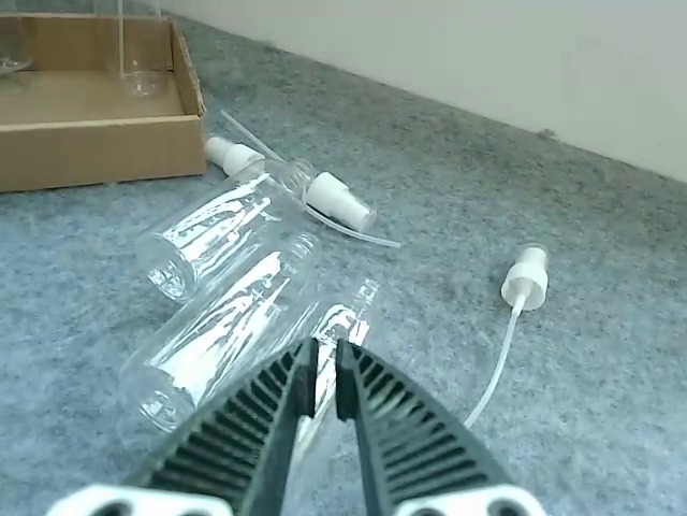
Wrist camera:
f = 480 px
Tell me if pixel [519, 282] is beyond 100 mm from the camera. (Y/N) Y.
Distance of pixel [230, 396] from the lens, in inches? About 4 in.
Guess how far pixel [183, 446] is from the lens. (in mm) About 88 mm.
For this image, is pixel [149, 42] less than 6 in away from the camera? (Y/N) N.
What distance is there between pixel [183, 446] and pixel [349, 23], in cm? About 41 cm.
